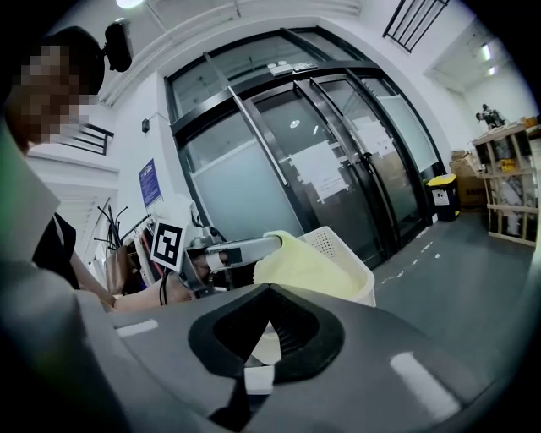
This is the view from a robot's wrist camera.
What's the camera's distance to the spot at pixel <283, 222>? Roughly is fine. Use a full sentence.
The camera sees the spot at pixel <283, 222> at a depth of 132 cm.
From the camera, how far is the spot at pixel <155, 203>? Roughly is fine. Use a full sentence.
The range from the camera to the spot at pixel <155, 203> is 103 cm.
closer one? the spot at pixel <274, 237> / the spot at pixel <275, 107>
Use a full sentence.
The spot at pixel <274, 237> and the spot at pixel <275, 107> differ in depth, and the closer of them is the spot at pixel <274, 237>.
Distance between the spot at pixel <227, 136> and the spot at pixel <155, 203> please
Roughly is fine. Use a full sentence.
The actual distance between the spot at pixel <227, 136> and the spot at pixel <155, 203> is close to 111 cm.
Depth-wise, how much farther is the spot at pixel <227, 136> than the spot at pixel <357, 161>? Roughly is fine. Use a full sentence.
Along the optical axis, the spot at pixel <227, 136> lies beyond the spot at pixel <357, 161> by 21 cm.
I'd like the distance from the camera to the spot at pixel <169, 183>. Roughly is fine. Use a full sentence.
The camera sees the spot at pixel <169, 183> at a depth of 101 cm.
